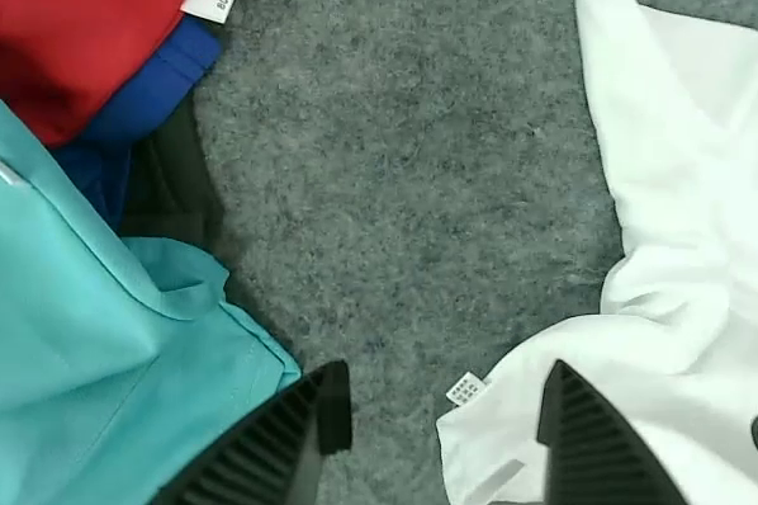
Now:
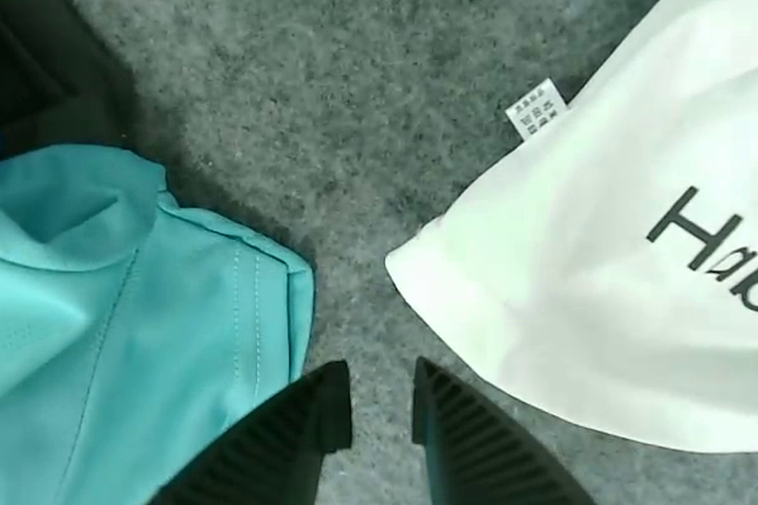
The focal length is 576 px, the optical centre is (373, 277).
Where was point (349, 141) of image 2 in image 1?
[353, 293]
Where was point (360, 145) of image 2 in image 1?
[360, 298]
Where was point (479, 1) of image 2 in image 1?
[458, 232]
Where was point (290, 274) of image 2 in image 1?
[285, 373]
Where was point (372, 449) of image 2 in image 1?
out of view
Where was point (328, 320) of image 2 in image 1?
hidden
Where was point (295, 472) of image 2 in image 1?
on the gripper
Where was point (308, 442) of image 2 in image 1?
on the gripper
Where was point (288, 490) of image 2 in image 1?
on the gripper
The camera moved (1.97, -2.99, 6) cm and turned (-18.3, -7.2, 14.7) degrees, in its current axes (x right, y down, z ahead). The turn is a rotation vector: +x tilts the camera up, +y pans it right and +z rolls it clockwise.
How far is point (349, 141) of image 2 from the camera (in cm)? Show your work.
Same point in image 1: (353, 293)
Lens distortion: small
Without the rotation = (353, 293) rotated by (18.3, 7.2, -14.7) degrees = (407, 101)
Disparity in x = 407 - 349 = 58 px
Pixels from centre = 407 - 373 = 34 px
Depth = (focal length · move right - pixels from centre · move ahead) / disparity = (576 · 1.97 - 34 · 6) / 58 = (1134.72 - 204) / 58 = 930.72 / 58 = 16.0 cm
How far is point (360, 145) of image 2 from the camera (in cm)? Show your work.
Same point in image 1: (360, 298)
Lens distortion: small
Without the rotation = (360, 298) rotated by (18.3, 7.2, -14.7) degrees = (415, 104)
Disparity in x = 415 - 360 = 55 px
Pixels from centre = 415 - 373 = 42 px
Depth = (focal length · move right - pixels from centre · move ahead) / disparity = (576 · 1.97 - 42 · 6) / 55 = (1134.72 - 252) / 55 = 882.72 / 55 = 16.0 cm
